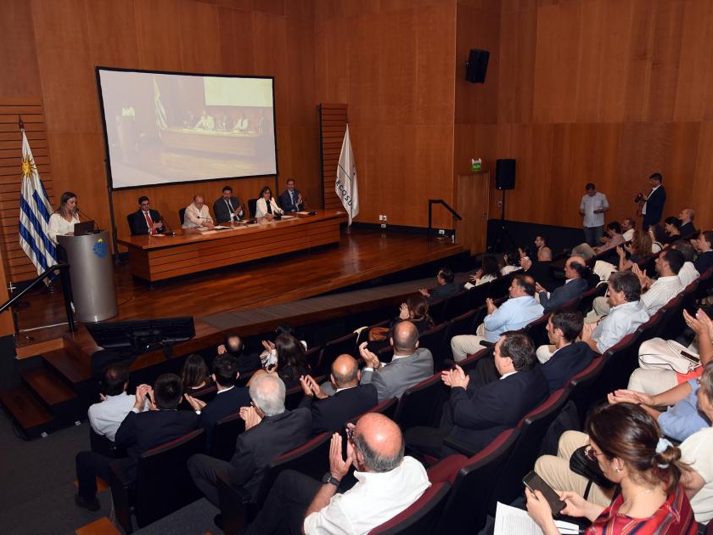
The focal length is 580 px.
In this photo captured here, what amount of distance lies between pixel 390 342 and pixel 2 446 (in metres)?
3.51

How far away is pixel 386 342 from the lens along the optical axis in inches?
198

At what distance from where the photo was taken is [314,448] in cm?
286

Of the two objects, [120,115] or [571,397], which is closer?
[571,397]

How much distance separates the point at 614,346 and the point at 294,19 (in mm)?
9756

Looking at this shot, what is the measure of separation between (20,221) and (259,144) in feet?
15.0

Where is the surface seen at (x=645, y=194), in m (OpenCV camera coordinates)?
(4.97, -1.25, 10.01)

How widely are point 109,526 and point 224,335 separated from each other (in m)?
2.75

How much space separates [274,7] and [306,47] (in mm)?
1027

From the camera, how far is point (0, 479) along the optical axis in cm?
457

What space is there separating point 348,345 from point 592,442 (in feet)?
11.3

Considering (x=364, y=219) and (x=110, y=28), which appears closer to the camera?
(x=110, y=28)

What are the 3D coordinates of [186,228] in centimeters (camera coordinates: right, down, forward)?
(-251, -57, 862)

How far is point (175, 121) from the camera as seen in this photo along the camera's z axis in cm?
961

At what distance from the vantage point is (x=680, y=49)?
926 cm

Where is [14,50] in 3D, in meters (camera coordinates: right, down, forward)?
(-4.56, -2.90, 7.81)

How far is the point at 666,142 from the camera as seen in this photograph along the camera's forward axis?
9.63 metres

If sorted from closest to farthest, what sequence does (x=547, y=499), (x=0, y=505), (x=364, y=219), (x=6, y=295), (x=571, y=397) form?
(x=547, y=499) < (x=571, y=397) < (x=0, y=505) < (x=6, y=295) < (x=364, y=219)

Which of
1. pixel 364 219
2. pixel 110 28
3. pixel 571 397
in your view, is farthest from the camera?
pixel 364 219

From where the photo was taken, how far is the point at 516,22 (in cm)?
1091

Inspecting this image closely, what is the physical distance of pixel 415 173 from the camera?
1113cm

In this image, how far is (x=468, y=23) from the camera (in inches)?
406

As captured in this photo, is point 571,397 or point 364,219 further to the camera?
point 364,219
